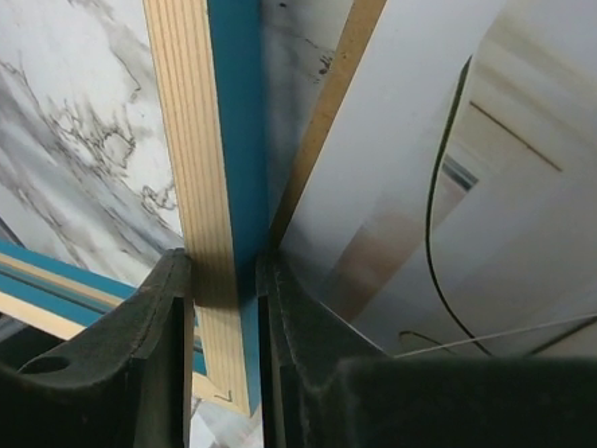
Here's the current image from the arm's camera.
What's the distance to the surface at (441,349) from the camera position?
12.0 centimetres
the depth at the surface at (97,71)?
18.1 centimetres
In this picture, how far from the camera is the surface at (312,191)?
12.3 centimetres
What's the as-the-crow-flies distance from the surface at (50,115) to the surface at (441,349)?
20.5 centimetres
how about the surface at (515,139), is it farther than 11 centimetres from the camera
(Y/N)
N
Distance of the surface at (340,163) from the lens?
11.2 centimetres
